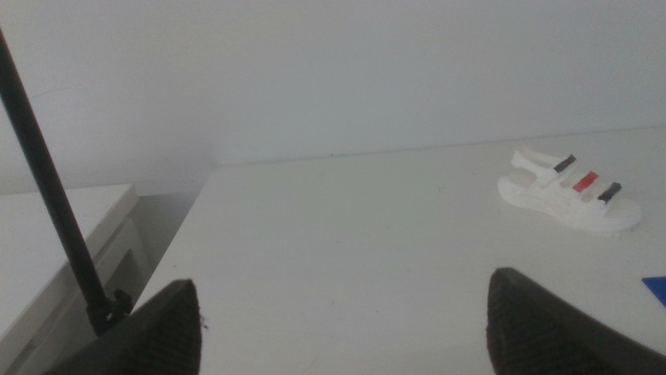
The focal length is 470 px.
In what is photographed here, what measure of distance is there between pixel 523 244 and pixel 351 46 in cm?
31.4

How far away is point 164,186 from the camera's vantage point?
0.683 m

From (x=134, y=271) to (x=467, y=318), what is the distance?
0.455 meters

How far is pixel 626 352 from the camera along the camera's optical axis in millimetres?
77

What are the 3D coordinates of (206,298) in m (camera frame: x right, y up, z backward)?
(-0.107, -0.094, -0.403)

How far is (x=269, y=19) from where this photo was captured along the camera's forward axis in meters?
0.573

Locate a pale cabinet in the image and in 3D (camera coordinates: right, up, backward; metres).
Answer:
(50, 250), at (-0.285, -0.064, -0.483)

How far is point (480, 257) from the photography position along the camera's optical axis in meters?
0.407

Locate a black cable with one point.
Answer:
(50, 188)

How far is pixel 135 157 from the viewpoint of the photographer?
0.664 meters

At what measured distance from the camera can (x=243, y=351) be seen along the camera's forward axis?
34.3cm

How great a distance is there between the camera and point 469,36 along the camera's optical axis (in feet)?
1.905

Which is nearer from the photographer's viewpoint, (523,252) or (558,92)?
(523,252)

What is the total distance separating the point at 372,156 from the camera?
0.643 m

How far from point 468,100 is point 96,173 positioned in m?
0.521

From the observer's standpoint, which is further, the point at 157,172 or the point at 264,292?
the point at 157,172

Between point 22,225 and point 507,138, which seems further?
point 507,138

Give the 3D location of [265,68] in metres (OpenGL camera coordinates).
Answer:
(-0.085, 0.150, -0.599)

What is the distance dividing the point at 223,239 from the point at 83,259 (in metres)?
0.129
